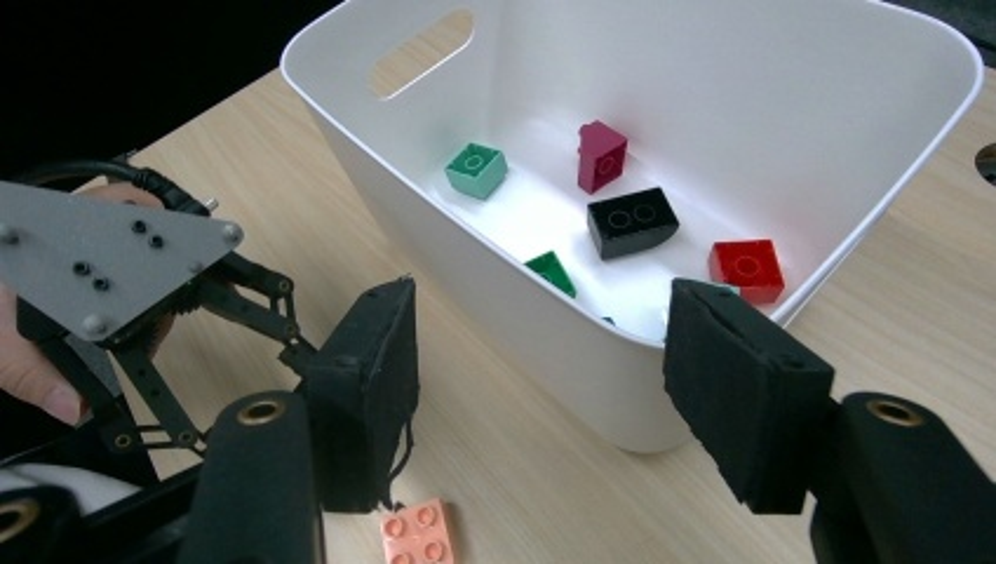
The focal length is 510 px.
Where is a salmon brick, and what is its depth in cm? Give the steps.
Position in the image: (419, 532)
Edges: (381, 531), (449, 531)
Span in the image = 449 − 381 = 68 px
Physical span ≈ 3.4 cm
Distance = focal length × physical span / span in the image = 510 × 3.4 / 68 = 25.5 cm
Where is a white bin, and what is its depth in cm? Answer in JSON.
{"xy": [755, 36], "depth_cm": 24.5}
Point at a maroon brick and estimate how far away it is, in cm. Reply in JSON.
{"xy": [604, 153], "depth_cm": 33.3}
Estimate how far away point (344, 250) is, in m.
0.371
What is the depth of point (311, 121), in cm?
46.1
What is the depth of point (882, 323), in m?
0.281
